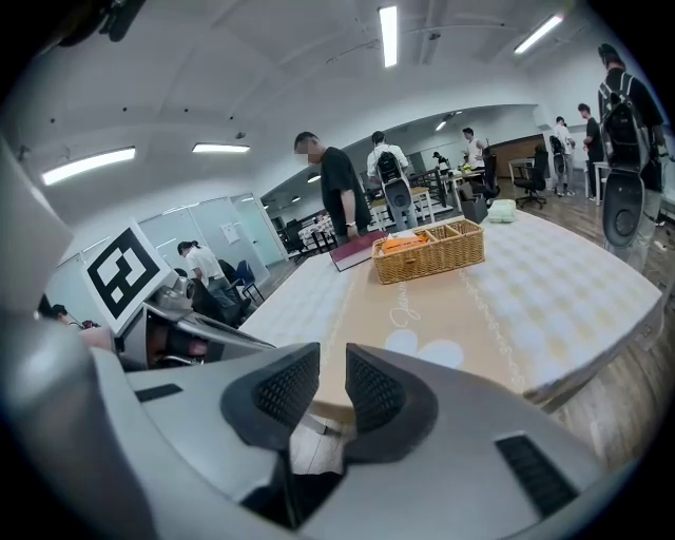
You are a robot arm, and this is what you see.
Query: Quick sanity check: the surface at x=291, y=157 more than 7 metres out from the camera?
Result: Nope
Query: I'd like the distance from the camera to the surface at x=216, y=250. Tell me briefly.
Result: Around 2.89 metres.
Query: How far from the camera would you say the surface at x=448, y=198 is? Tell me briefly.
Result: The surface at x=448, y=198 sits about 3.33 metres away.
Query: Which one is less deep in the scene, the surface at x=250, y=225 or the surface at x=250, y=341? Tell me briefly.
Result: The surface at x=250, y=341, it seems.
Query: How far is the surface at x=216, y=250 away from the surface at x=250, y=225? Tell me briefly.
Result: Roughly 1.35 metres in a straight line.
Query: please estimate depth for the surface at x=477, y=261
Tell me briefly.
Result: Its depth is about 0.34 metres.
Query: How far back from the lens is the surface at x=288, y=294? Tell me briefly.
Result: About 0.64 metres from the camera.
